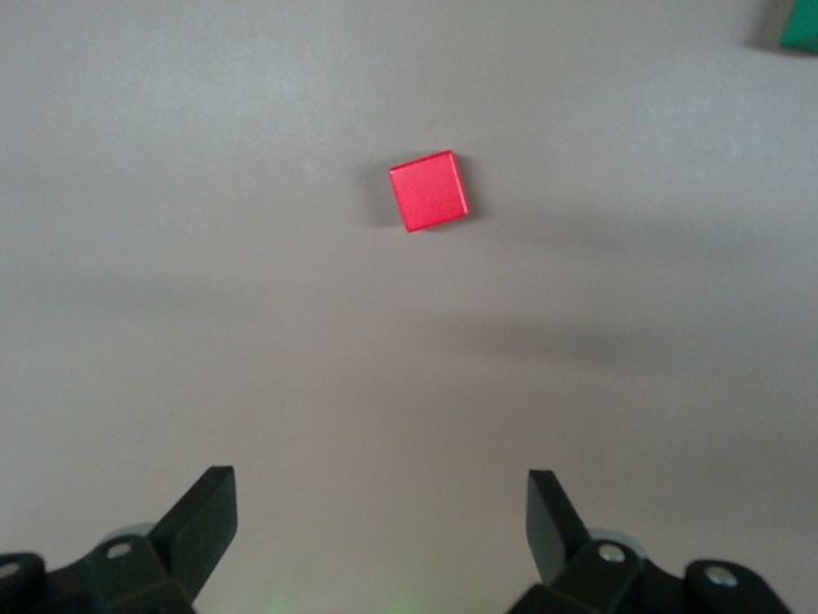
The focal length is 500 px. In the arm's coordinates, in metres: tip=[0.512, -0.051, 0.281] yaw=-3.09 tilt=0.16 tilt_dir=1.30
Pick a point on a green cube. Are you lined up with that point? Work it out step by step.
Green cube: at (799, 26)
Where the gripper would land: (417, 303)
Gap right in the picture ≈ 0.285 m
Gap up in the picture ≈ 0.210 m
Picture right, in the arm's axes = (cos(yaw), sin(yaw)) = (cos(-3.09), sin(-3.09)) = (-0.999, -0.052)
Picture up, in the arm's axes = (-sin(yaw), cos(yaw)) = (0.052, -0.999)
Move = gap right · picture right + gap up · picture up = 0.285 · (-0.999, -0.052) + 0.210 · (0.052, -0.999) = (-0.274, -0.225) m
New position = tip + move = (0.512, -0.051) + (-0.274, -0.225) = (0.238, -0.276) m
Length of the move = √((-0.274)² + (-0.225)²) = 0.355 m
Lined up (within 0.02 m)? 0.355 ≥ 0.02, so no
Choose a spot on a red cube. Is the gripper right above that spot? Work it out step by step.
Red cube: at (428, 191)
Where the gripper would land: (417, 303)
Gap right in the picture ≈ 0.013 m
Gap up in the picture ≈ 0.098 m
Picture right, in the arm's axes = (cos(yaw), sin(yaw)) = (cos(-3.09), sin(-3.09)) = (-0.999, -0.052)
Picture up, in the arm's axes = (-sin(yaw), cos(yaw)) = (0.052, -0.999)
Move = gap right · picture right + gap up · picture up = 0.013 · (-0.999, -0.052) + 0.098 · (0.052, -0.999) = (-0.008, -0.099) m
New position = tip + move = (0.512, -0.051) + (-0.008, -0.099) = (0.504, -0.150) m
Length of the move = √((-0.008)² + (-0.099)²) = 0.099 m
Lined up (within 0.02 m)? 0.099 ≥ 0.02, so no
